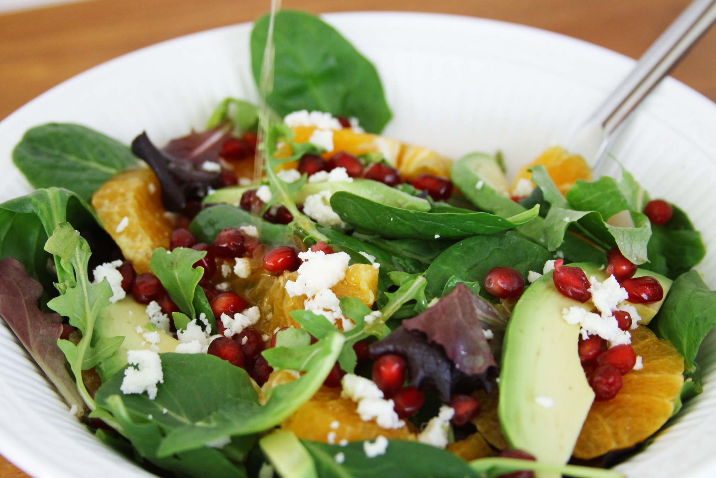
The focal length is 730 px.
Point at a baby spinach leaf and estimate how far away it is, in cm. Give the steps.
Pixel: (419, 220)
Edge pixels: (334, 210), (532, 218)
Apparent size = √((532 - 334)² + (218 - 210)²) = 198 px
Real size ≈ 5.2 cm
Depth = focal length × real size / apparent size = 730 × 5.2 / 198 = 19.2 cm
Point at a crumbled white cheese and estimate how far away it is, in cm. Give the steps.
Pixel: (318, 272)
Edge pixels: (286, 291), (348, 255)
Apparent size = √((348 - 286)² + (291 - 255)²) = 72 px
Real size ≈ 1.7 cm
Depth = focal length × real size / apparent size = 730 × 1.7 / 72 = 17.2 cm
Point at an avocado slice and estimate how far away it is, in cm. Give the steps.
Pixel: (126, 329)
Edge pixels: (95, 369), (146, 306)
Apparent size = √((146 - 95)² + (369 - 306)²) = 81 px
Real size ≈ 2.1 cm
Depth = focal length × real size / apparent size = 730 × 2.1 / 81 = 18.9 cm
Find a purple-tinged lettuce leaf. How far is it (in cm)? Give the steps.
Pixel: (458, 329)
Edge pixels: (438, 301), (487, 369)
Apparent size = √((487 - 438)² + (369 - 301)²) = 84 px
Real size ≈ 1.8 cm
Depth = focal length × real size / apparent size = 730 × 1.8 / 84 = 15.6 cm
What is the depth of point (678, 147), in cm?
22.5
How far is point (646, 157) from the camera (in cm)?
23.4
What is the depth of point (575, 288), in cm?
17.1
